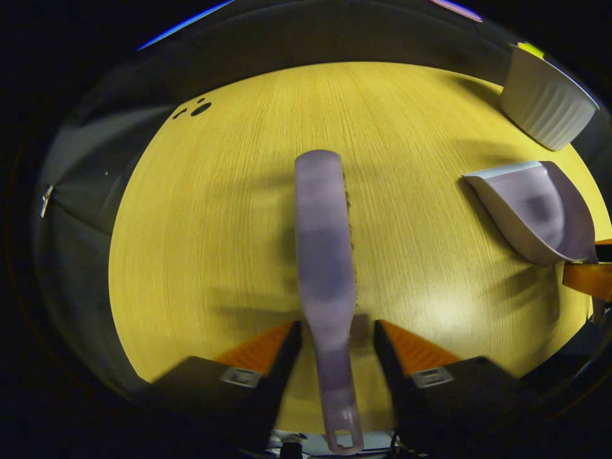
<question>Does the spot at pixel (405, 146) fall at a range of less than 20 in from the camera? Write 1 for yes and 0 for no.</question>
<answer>1</answer>
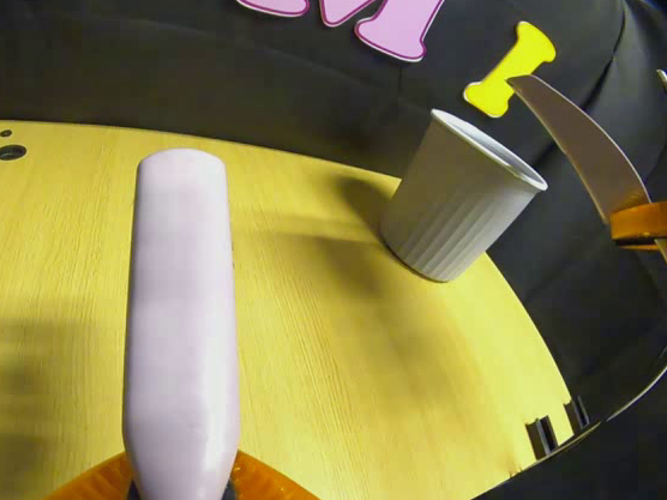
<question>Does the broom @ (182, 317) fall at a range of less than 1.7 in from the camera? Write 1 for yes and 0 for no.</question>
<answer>0</answer>
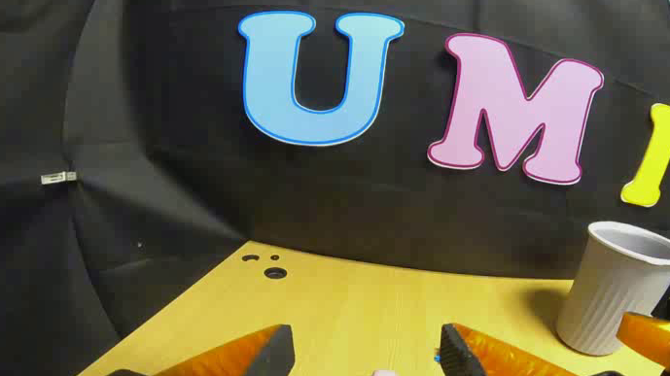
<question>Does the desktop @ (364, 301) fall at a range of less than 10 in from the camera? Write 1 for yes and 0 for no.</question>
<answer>0</answer>
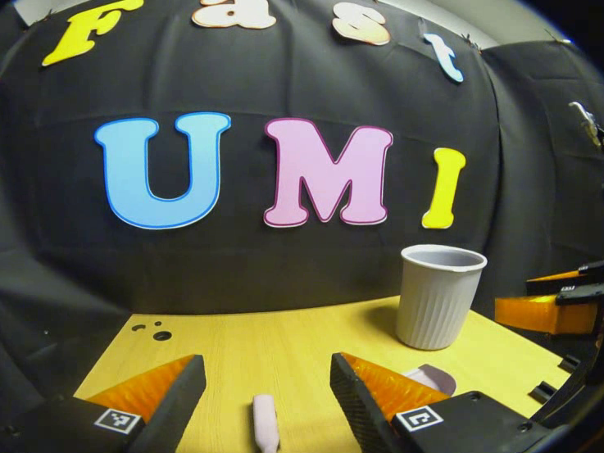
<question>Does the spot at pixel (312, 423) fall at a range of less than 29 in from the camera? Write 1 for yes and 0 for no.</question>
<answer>1</answer>
